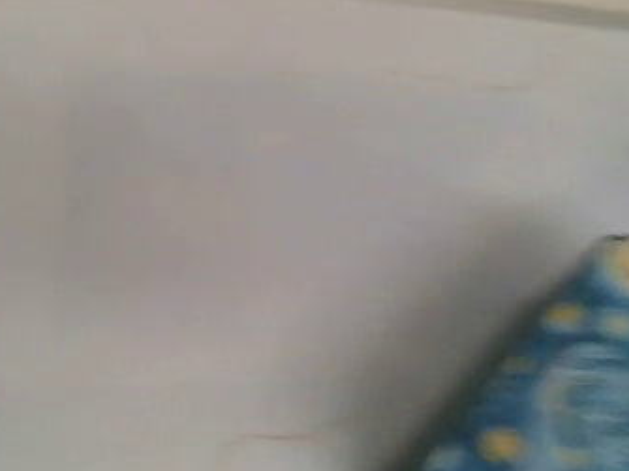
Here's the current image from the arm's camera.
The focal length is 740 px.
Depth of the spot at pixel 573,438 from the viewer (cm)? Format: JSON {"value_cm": 29.9}
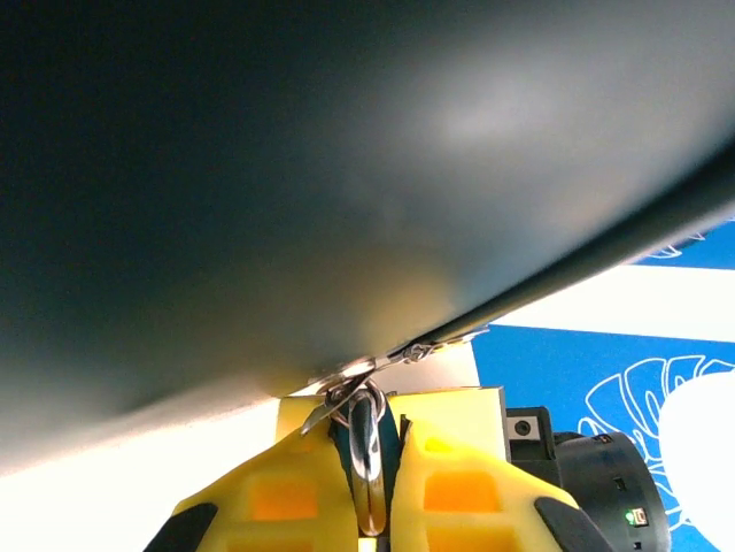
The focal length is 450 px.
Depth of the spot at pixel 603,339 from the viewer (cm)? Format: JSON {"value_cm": 67.0}
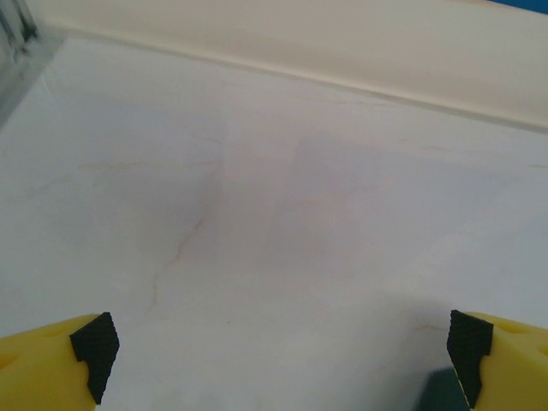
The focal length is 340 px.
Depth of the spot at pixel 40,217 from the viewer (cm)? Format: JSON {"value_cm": 28.2}
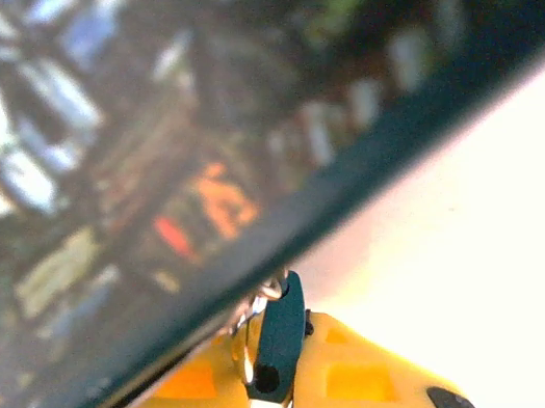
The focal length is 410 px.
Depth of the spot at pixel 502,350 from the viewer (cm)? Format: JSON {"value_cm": 9.3}
